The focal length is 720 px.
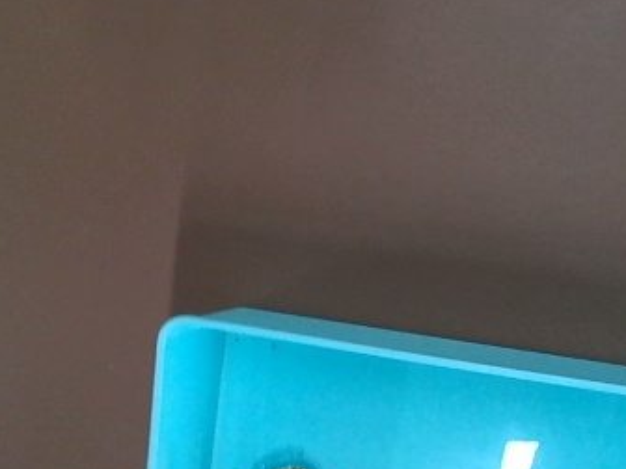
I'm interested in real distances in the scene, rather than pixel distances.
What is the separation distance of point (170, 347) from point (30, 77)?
0.755ft

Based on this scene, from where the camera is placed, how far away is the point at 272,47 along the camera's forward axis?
44.1cm

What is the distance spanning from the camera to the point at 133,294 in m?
0.462

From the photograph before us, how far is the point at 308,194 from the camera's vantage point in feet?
1.454

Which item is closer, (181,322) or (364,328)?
(181,322)

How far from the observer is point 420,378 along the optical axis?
1.433 feet

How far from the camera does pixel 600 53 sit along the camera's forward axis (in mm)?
418

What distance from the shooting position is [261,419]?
1.478ft

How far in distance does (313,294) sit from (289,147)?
0.091m

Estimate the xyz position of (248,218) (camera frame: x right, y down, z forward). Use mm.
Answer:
(-41, -9, 449)

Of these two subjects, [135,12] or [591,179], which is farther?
[135,12]

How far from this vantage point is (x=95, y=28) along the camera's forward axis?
0.456 metres

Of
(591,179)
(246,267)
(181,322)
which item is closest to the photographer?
(181,322)

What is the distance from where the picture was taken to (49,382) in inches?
18.62

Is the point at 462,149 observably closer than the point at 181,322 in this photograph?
No

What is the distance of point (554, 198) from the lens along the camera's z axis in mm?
425

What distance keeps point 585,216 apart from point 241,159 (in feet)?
0.662

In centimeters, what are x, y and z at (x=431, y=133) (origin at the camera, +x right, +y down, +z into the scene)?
(6.7, -5.8, 43.2)

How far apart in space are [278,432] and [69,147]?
22.9cm

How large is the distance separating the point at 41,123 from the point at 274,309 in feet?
0.643

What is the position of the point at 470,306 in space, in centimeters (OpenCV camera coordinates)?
(9.1, 4.3, 43.4)

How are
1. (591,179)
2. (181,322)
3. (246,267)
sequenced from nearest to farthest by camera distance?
(181,322) < (591,179) < (246,267)

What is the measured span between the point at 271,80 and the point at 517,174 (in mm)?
153
